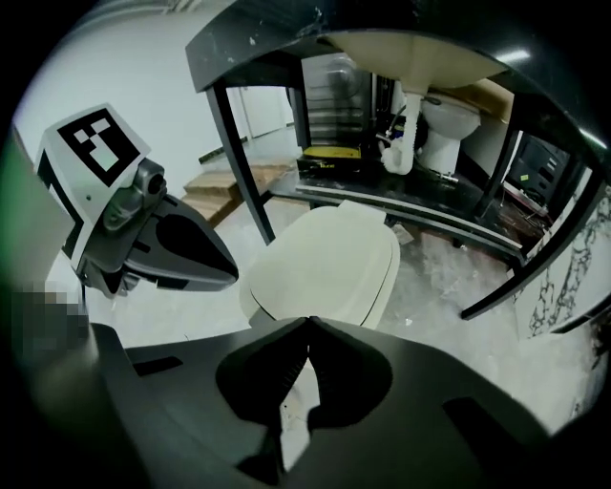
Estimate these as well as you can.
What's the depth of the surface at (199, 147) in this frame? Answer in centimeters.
134.0
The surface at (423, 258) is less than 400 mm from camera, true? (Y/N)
N
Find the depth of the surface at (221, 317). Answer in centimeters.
57.6
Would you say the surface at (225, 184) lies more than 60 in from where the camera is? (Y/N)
N
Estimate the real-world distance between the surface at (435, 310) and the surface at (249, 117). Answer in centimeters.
311.8
